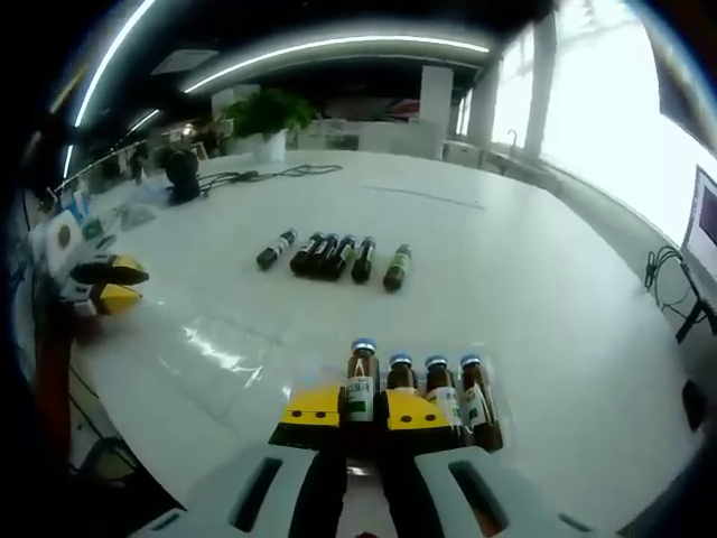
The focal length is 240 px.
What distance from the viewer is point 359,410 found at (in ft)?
0.310

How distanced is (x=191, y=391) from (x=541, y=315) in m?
0.328

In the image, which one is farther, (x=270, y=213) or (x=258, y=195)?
(x=258, y=195)

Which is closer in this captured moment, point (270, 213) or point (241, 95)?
point (270, 213)

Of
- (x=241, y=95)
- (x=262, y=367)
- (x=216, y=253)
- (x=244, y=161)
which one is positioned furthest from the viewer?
(x=241, y=95)

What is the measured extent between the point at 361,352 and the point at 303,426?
6.3 centimetres

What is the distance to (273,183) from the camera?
1.760 feet

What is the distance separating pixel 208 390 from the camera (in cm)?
12.5

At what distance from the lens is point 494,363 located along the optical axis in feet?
0.526

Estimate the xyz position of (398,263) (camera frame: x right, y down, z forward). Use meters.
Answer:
(0.027, -0.012, 0.236)

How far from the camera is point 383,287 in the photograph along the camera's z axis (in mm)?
230

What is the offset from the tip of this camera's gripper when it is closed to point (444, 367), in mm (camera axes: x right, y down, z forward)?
(37, 4, 15)

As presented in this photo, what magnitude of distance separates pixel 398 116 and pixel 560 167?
12.457ft

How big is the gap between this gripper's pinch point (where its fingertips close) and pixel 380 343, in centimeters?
4.9

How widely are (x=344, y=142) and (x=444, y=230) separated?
362.7 centimetres

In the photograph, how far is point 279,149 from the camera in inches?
31.40

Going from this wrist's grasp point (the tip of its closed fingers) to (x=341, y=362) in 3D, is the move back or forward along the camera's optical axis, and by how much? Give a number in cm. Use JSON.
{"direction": "forward", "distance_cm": 3.2}

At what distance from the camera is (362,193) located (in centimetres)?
46.7

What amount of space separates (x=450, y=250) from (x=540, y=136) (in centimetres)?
245.9

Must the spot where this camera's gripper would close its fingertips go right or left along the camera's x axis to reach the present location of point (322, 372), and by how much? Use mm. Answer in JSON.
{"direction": "left", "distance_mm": 45}

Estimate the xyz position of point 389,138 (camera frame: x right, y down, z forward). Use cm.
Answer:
(11.9, -91.6, 138.3)

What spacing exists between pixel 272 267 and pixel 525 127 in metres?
2.896

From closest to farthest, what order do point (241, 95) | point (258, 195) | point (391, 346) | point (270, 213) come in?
point (391, 346)
point (270, 213)
point (258, 195)
point (241, 95)

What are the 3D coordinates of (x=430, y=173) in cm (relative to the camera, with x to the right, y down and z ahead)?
(19.5, -33.9, 71.0)

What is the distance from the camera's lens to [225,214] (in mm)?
371

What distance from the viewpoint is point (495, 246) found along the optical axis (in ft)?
1.055

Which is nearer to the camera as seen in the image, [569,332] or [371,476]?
[371,476]
